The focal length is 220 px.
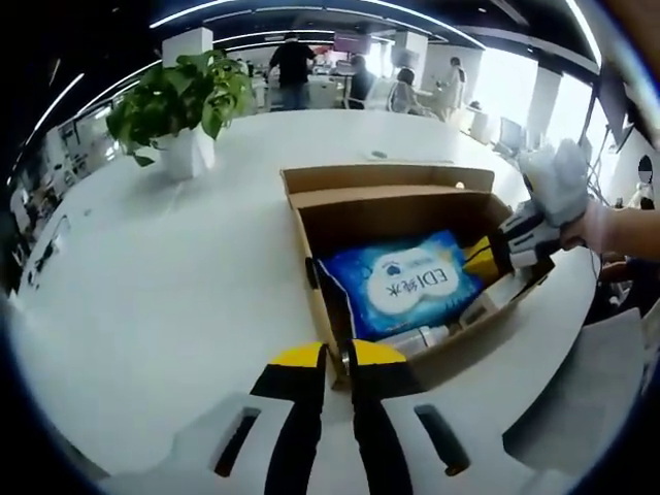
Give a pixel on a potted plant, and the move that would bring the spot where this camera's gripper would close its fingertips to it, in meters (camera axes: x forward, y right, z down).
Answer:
(177, 108), offset (0.142, -0.301, -0.309)

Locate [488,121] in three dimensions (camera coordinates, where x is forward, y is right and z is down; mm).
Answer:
(3114, 3074, -2536)

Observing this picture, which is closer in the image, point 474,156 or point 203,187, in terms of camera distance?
point 203,187

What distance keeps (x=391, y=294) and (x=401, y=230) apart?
0.291 ft

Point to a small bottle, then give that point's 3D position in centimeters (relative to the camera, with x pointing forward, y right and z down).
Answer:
(418,338), at (17.8, 7.4, 8.6)

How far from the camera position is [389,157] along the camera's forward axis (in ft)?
1.698

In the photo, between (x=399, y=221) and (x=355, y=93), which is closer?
(x=399, y=221)

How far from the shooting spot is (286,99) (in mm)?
2195

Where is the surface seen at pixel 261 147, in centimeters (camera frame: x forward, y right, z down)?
(52.7, -20.9, -26.6)

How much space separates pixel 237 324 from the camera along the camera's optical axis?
206 mm

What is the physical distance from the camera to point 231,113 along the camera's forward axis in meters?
0.379

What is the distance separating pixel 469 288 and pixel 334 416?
19.6 cm

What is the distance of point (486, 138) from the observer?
334.0 cm

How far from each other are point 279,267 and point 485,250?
0.250m

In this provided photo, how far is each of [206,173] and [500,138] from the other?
2986 millimetres

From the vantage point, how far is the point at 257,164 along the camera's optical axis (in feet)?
1.491

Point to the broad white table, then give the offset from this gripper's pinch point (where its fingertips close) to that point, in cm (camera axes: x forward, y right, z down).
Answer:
(155, 278), offset (10.4, -26.0, -0.2)

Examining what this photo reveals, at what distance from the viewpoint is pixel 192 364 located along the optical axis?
0.540 feet

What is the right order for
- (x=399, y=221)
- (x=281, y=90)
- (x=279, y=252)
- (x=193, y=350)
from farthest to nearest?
1. (x=281, y=90)
2. (x=279, y=252)
3. (x=399, y=221)
4. (x=193, y=350)

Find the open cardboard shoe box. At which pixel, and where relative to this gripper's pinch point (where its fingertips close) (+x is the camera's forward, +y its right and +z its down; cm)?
[397,206], offset (11.2, 7.0, -9.4)

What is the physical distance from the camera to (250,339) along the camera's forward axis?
196 millimetres
